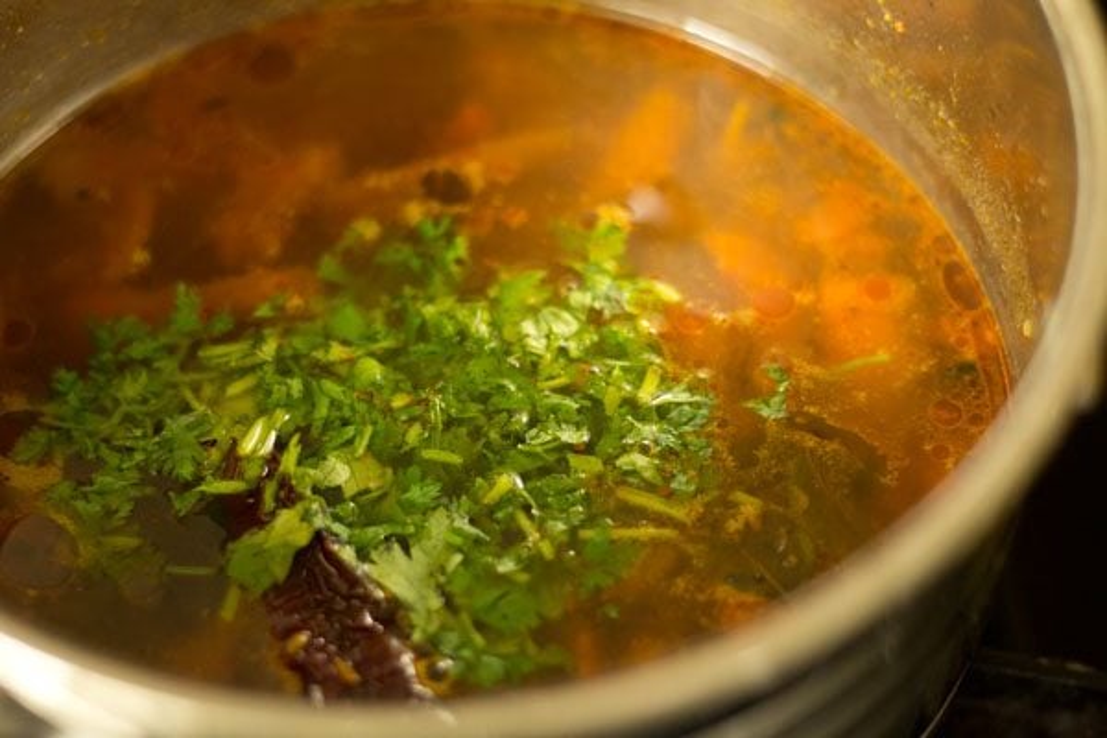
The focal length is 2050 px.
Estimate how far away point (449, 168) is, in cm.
33.7
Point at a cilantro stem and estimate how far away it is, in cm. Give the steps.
Location: (654, 504)
Opposite edges: (615, 489), (690, 517)
Span in the image = √((690 - 615)² + (517 - 489)²) = 80 px
True span ≈ 1.1 cm
Distance from the camera = focal length · true span / span in the image = 2050 · 1.1 / 80 = 28.2 cm
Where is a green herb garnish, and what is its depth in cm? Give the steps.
Location: (408, 430)
Opposite edges: (32, 430), (779, 408)
Span in the image = √((779 - 32)² + (430 - 408)²) = 747 px
True span ≈ 10.7 cm
Distance from the camera = focal length · true span / span in the image = 2050 · 10.7 / 747 = 29.4 cm
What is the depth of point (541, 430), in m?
0.29
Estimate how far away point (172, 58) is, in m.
0.36
